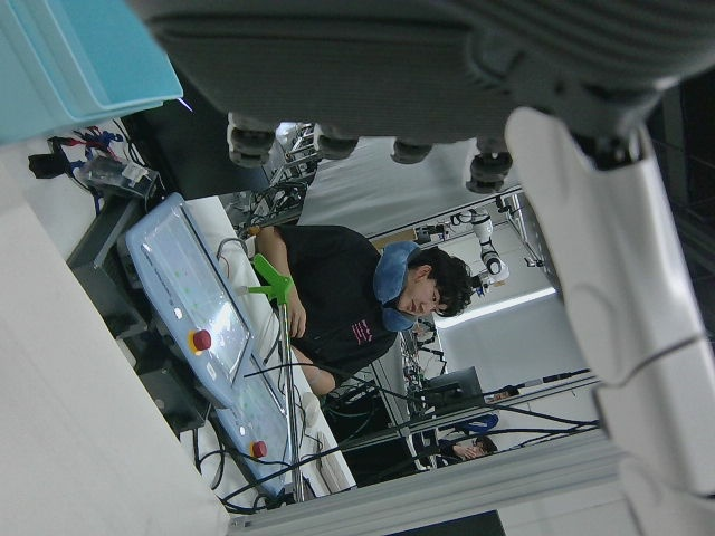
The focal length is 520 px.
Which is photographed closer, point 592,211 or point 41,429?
point 592,211

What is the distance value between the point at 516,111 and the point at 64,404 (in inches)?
21.14

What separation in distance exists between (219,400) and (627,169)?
29.48 inches

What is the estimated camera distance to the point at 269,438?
100.5 cm

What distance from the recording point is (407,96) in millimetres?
86

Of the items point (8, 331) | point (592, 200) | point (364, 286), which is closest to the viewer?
point (592, 200)

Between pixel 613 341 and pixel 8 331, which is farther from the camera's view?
pixel 8 331

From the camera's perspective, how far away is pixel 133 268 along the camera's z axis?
0.668 metres

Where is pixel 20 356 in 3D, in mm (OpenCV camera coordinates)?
(-304, 82, 462)

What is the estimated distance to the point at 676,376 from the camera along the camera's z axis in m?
0.081

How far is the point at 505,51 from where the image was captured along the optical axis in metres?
0.074

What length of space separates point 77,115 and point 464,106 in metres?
0.515

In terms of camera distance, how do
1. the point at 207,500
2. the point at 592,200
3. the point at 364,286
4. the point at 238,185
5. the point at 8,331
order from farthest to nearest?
the point at 364,286
the point at 238,185
the point at 207,500
the point at 8,331
the point at 592,200

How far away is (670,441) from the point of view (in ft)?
0.274

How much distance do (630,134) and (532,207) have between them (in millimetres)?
19

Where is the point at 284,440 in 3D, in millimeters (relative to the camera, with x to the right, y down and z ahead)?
(-154, 360, 1063)

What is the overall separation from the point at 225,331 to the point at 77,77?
0.449 m

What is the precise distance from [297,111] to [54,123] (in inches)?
19.94

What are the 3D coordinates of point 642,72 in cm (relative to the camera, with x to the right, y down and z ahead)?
(3.5, -2.4, 6.3)

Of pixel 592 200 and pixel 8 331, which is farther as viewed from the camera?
pixel 8 331

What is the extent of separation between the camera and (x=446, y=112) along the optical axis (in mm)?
89

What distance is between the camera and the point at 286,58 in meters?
0.081

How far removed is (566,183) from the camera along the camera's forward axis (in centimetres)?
7.8
